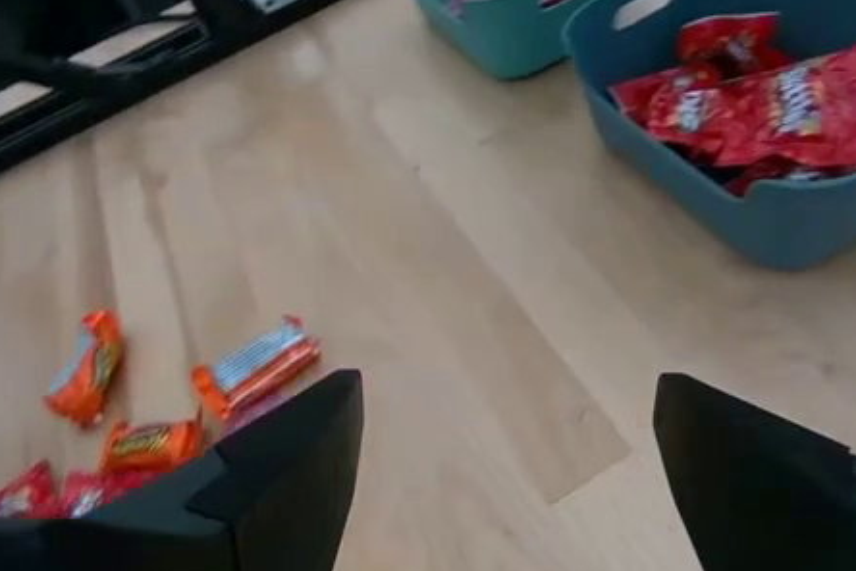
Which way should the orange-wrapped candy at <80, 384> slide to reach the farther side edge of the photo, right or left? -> Right.
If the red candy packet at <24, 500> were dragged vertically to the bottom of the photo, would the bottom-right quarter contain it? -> No.
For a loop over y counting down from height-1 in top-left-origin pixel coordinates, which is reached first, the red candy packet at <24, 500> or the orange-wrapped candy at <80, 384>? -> The red candy packet.
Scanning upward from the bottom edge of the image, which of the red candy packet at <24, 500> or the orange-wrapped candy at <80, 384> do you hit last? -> The orange-wrapped candy.
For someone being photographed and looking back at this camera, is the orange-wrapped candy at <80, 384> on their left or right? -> Right.
